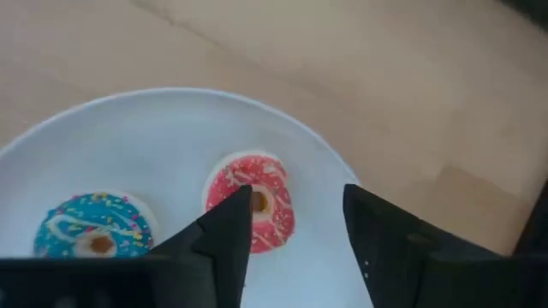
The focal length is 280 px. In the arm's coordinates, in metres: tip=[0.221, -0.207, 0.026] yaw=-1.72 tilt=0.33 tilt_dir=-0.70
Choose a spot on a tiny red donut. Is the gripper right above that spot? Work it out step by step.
Tiny red donut: pixel (252, 168)
Going straight down, the gripper lands at: (288, 189)
Gap right in the image ≈ -0.017 m
Gap up in the image ≈ 0.011 m
Image right, in the arm's axes = (cos(yaw), sin(yaw)) = (cos(-1.72), sin(-1.72)) = (-0.149, -0.989)
Image up, in the arm's axes = (-sin(yaw), cos(yaw)) = (0.989, -0.149)
Move = gap right × image right + gap up × image up = -0.017 × (-0.149, -0.989) + 0.011 × (0.989, -0.149) = (0.013, 0.015) m
Target = tip + move = (0.221, -0.207) + (0.013, 0.015) = (0.234, -0.192) m
Distance to move = √(0.013² + 0.015²) = 0.01985 m
Lined up (within 0.02 m)? 0.01985 < 0.02, so yes
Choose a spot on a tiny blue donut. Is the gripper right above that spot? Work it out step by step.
Tiny blue donut: pixel (99, 226)
Going straight down, the gripper lands at: (288, 189)
Gap right in the image ≈ -0.080 m
Gap up in the image ≈ -0.013 m
Image right, in the arm's axes = (cos(yaw), sin(yaw)) = (cos(-1.72), sin(-1.72)) = (-0.149, -0.989)
Image up, in the arm's axes = (-sin(yaw), cos(yaw)) = (0.989, -0.149)
Move = gap right × image right + gap up × image up = -0.080 × (-0.149, -0.989) + (-0.013) × (0.989, -0.149) = (-0.001, 0.081) m
Target = tip + move = (0.221, -0.207) + (-0.001, 0.081) = (0.220, -0.126) m
Distance to move = √((-0.001)² + 0.081²) = 0.081 m
Lined up (within 0.02 m)? 0.081 ≥ 0.02, so no
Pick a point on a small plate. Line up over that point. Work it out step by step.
Small plate: pixel (139, 142)
Going straight down, the gripper lands at: (288, 189)
Gap right in the image ≈ -0.065 m
Gap up in the image ≈ 0.022 m
Image right, in the arm's axes = (cos(yaw), sin(yaw)) = (cos(-1.72), sin(-1.72)) = (-0.149, -0.989)
Image up, in the arm's axes = (-sin(yaw), cos(yaw)) = (0.989, -0.149)
Move = gap right × image right + gap up × image up = -0.065 × (-0.149, -0.989) + 0.022 × (0.989, -0.149) = (0.031, 0.061) m
Target = tip + move = (0.221, -0.207) + (0.031, 0.061) = (0.252, -0.146) m
Distance to move = √(0.031² + 0.061²) = 0.068 m
Lined up before the move (within 0.02 m)? 0.068 ≥ 0.02, so no
